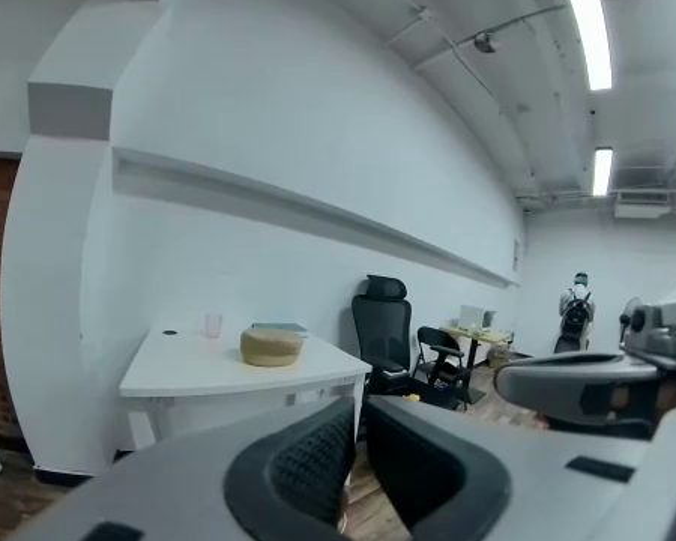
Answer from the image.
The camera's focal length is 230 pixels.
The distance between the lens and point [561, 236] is 3.24 meters.
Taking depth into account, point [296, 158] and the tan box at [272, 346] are 0.92 meters apart.
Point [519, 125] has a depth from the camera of 2.09 meters.
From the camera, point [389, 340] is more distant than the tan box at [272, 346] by 0.75 meters.
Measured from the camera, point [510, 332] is 3.76 meters away.
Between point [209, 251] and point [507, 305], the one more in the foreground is point [209, 251].
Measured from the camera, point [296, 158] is 1.11 meters away.
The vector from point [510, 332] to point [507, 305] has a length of 0.70 meters.
